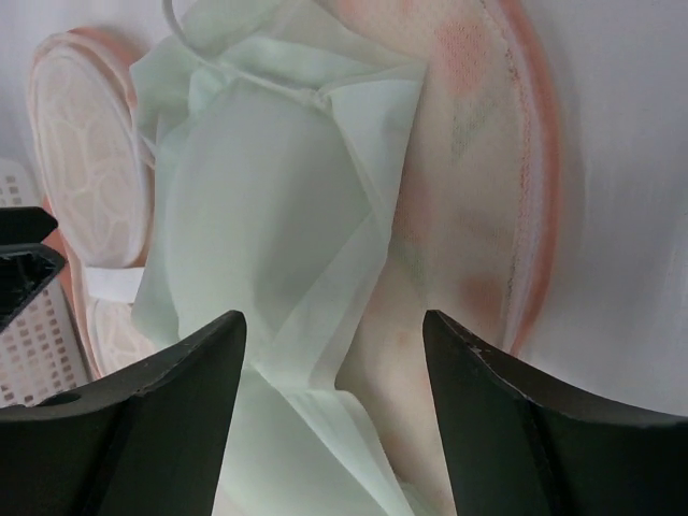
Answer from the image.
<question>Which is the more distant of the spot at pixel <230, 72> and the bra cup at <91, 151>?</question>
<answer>The bra cup at <91, 151> is farther.</answer>
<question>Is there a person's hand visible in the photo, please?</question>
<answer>No, there is no person's hand in view.</answer>
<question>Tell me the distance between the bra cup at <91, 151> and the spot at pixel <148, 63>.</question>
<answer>It's about 12.9 cm.</answer>
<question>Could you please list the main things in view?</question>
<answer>Pale green fabric, patterned mesh cloth, white perforated plastic, black gripper fingers</answer>
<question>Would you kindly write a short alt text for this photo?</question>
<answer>Black gripper above pale green fabric</answer>
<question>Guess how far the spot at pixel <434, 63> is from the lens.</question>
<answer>The depth is 13.7 cm.</answer>
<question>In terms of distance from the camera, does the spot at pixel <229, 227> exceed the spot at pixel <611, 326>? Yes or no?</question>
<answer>yes</answer>
